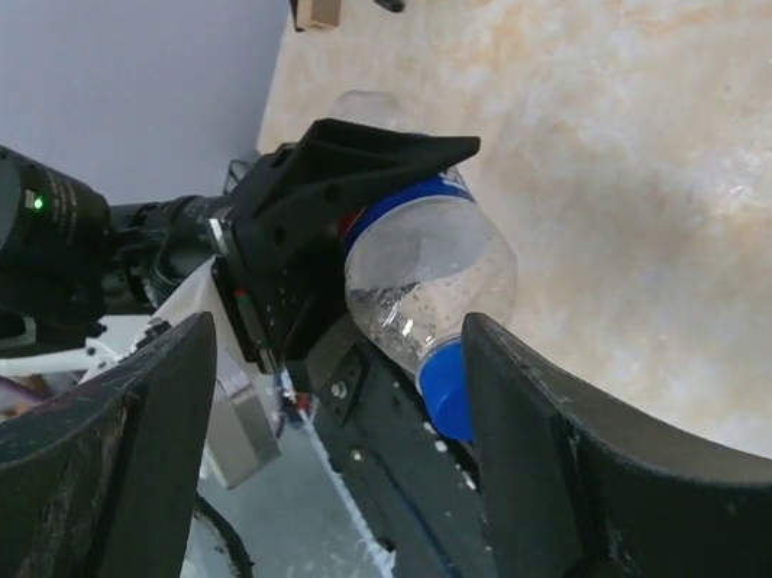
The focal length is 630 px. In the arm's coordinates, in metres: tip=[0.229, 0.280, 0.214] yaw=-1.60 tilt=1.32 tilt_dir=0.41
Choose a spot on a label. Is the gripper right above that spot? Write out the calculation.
Label: pixel (443, 186)
Going straight down, the gripper lands at: (770, 337)
Error right in the picture ≈ -0.073 m
Error up in the picture ≈ 0.064 m
Picture right, in the arm's axes = (cos(yaw), sin(yaw)) = (cos(-1.60), sin(-1.60)) = (-0.029, -1.000)
Picture up, in the arm's axes = (-sin(yaw), cos(yaw)) = (1.000, -0.029)
Move = error right × picture right + error up × picture up = -0.073 × (-0.029, -1.000) + 0.064 × (1.000, -0.029) = (0.066, 0.071) m
Target = tip + move = (0.229, 0.280) + (0.066, 0.071) = (0.295, 0.351) m
Distance to move = √(0.066² + 0.071²) = 0.097 m
Lined up (within 0.02 m)? 0.097 ≥ 0.02, so no
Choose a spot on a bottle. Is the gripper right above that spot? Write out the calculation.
Bottle: pixel (430, 265)
Going straight down, the gripper lands at: (770, 337)
Error right in the picture ≈ -0.050 m
Error up in the picture ≈ 0.025 m
Picture right, in the arm's axes = (cos(yaw), sin(yaw)) = (cos(-1.60), sin(-1.60)) = (-0.029, -1.000)
Picture up, in the arm's axes = (-sin(yaw), cos(yaw)) = (1.000, -0.029)
Move = error right × picture right + error up × picture up = -0.050 × (-0.029, -1.000) + 0.025 × (1.000, -0.029) = (0.026, 0.049) m
Target = tip + move = (0.229, 0.280) + (0.026, 0.049) = (0.255, 0.329) m
Distance to move = √(0.026² + 0.049²) = 0.055 m
Lined up (within 0.02 m)? 0.055 ≥ 0.02, so no
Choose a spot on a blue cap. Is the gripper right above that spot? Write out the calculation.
Blue cap: pixel (443, 383)
Going straight down, the gripper lands at: (770, 337)
Error right in the picture ≈ -0.025 m
Error up in the picture ≈ -0.017 m
Picture right, in the arm's axes = (cos(yaw), sin(yaw)) = (cos(-1.60), sin(-1.60)) = (-0.029, -1.000)
Picture up, in the arm's axes = (-sin(yaw), cos(yaw)) = (1.000, -0.029)
Move = error right × picture right + error up × picture up = -0.025 × (-0.029, -1.000) + (-0.017) × (1.000, -0.029) = (-0.016, 0.025) m
Target = tip + move = (0.229, 0.280) + (-0.016, 0.025) = (0.213, 0.305) m
Distance to move = √((-0.016)² + 0.025²) = 0.030 m
Lined up (within 0.02 m)? 0.030 ≥ 0.02, so no
